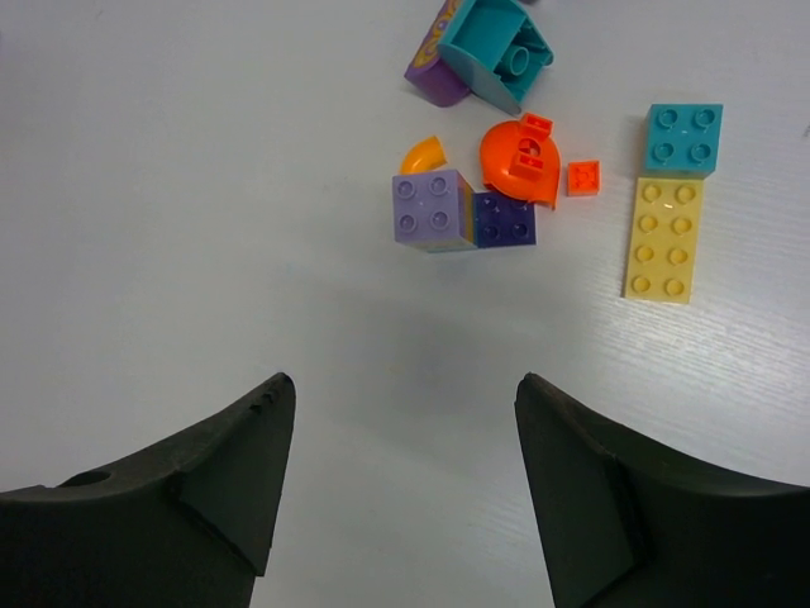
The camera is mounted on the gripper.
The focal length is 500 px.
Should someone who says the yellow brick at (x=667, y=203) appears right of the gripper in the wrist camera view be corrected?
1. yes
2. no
2. no

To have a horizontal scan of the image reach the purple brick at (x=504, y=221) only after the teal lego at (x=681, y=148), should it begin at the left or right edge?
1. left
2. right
2. right

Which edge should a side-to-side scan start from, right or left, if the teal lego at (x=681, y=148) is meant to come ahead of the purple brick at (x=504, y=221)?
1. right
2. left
1. right

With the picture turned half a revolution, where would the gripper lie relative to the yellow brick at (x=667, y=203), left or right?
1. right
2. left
1. right

